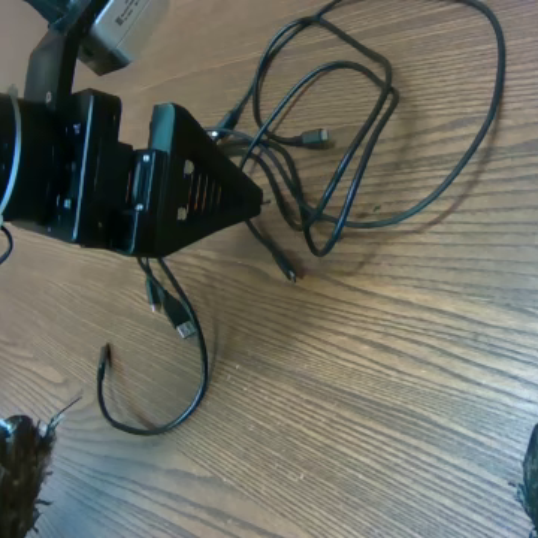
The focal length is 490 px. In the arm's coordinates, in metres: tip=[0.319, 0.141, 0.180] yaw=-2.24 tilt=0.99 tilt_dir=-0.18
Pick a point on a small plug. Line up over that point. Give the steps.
Small plug: at (178, 314)
Where the gripper would land: (519, 464)
Error right in the picture ≈ -0.260 m
Error up in the picture ≈ 0.123 m
Picture right, in the arm's axes = (cos(yaw), sin(yaw)) = (cos(-2.24), sin(-2.24)) = (-0.620, -0.784)
Picture up, in the arm's axes = (-sin(yaw), cos(yaw)) = (0.784, -0.620)
Move = error right × picture right + error up × picture up = -0.260 × (-0.620, -0.784) + 0.123 × (0.784, -0.620) = (0.258, 0.128) m
Target = tip + move = (0.319, 0.141) + (0.258, 0.128) = (0.577, 0.269) m
Length of the move = √(0.258² + 0.128²) = 0.288 m
Lined up to begin with (within 0.02 m)? 0.288 ≥ 0.02, so no
